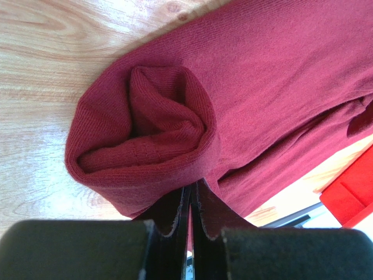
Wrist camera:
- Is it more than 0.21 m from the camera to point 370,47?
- No.
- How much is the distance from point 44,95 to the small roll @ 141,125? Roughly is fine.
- 0.04 m.
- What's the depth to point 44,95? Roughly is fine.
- 0.09 m.
